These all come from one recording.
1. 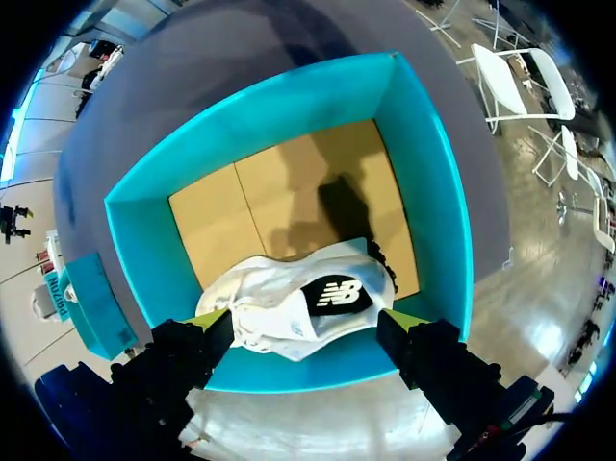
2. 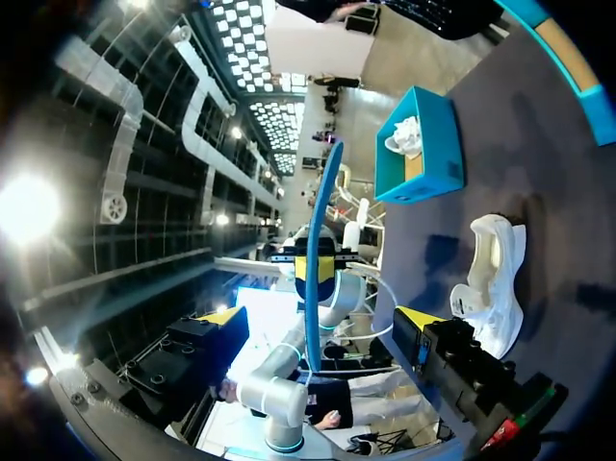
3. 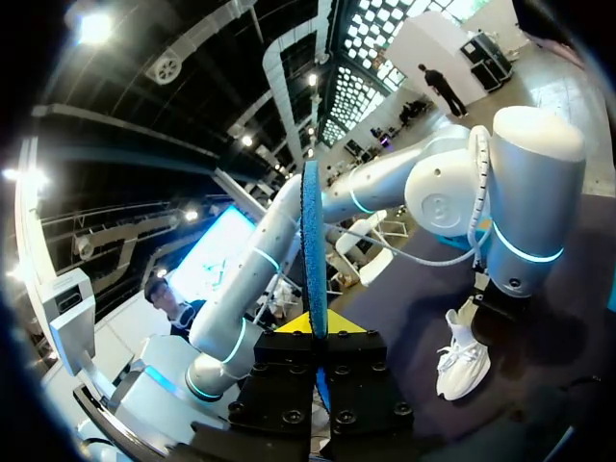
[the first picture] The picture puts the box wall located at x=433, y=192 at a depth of 16.6 cm.
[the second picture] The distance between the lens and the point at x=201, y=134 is 494.1 cm.
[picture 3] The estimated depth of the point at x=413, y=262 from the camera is 84.0 cm.
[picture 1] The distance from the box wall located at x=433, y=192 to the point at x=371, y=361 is 18.8 cm.
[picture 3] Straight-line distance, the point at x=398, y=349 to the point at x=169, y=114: 580.9 cm.
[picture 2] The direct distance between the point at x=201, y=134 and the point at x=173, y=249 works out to 367.3 cm.
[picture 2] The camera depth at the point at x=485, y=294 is 27.6 cm.
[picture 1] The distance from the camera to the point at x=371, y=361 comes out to 18.5 cm.
